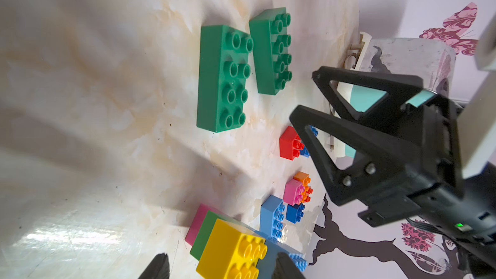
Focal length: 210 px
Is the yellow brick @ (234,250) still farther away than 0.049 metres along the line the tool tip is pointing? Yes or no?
no
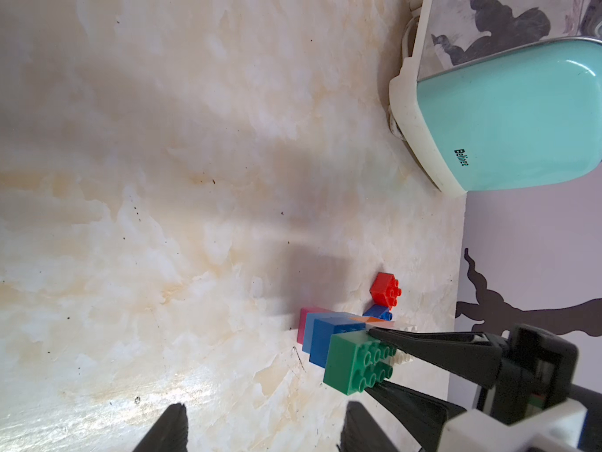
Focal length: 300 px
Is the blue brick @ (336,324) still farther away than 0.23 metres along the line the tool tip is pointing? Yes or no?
no
